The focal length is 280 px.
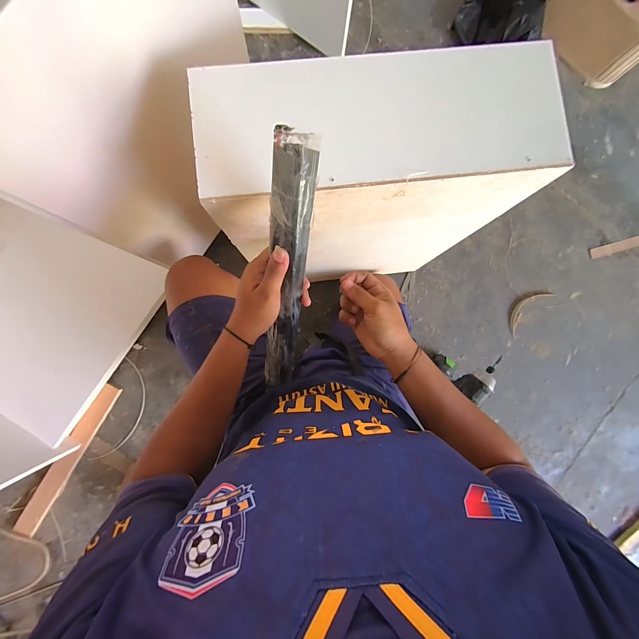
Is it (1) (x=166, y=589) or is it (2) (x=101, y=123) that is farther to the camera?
(2) (x=101, y=123)

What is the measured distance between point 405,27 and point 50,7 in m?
1.080

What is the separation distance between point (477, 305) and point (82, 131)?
97.8 centimetres

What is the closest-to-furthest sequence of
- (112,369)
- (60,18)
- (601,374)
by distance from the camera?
(60,18), (112,369), (601,374)

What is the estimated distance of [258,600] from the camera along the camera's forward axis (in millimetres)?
151

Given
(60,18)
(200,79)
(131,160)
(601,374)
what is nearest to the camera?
(60,18)

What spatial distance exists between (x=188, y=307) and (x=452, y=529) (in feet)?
1.587

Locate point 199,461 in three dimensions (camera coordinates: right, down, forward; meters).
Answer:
(-0.142, 0.169, 0.329)

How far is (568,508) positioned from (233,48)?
728 mm

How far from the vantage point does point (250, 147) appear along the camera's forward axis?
338mm

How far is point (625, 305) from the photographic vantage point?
909 mm

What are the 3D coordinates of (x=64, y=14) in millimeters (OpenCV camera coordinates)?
(-236, -282, 257)

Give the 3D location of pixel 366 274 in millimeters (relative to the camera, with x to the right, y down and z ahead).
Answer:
(66, -64, 391)

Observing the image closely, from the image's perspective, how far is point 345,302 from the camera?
40.4 cm

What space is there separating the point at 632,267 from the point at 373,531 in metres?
1.246

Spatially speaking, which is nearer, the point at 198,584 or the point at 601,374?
the point at 198,584

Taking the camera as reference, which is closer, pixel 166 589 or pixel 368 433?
pixel 166 589

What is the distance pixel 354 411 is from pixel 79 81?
1.567 feet

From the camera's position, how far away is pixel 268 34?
0.862 meters

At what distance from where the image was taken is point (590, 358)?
907mm

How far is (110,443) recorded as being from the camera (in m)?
0.811

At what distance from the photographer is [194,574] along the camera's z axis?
169 mm

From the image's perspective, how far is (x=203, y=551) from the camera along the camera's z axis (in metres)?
0.180
